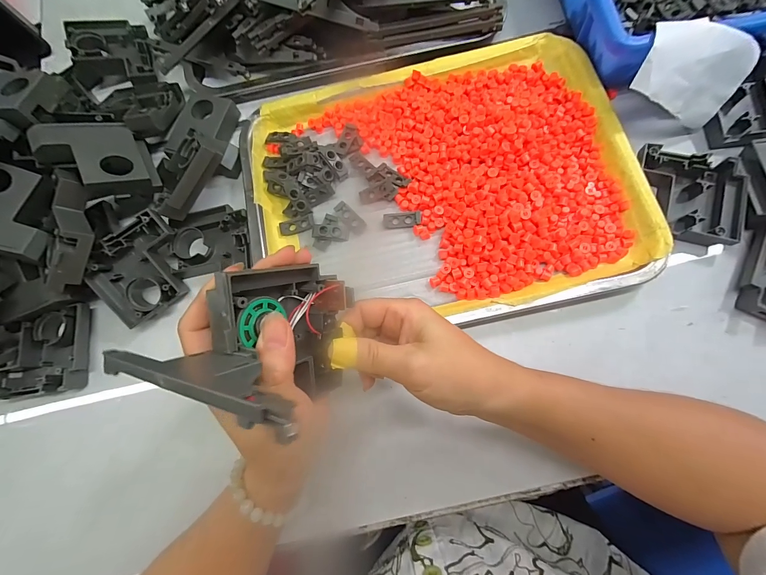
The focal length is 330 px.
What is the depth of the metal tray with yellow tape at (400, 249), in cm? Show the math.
Endpoints: (250, 247), (634, 152)
Actual span ≈ 36.1 cm
Apparent span = √((634 − 250)² + (247 − 152)²) = 396 px
Depth = focal length × actual span ÷ apparent span = 330 × 36.1 ÷ 396 = 30.1 cm
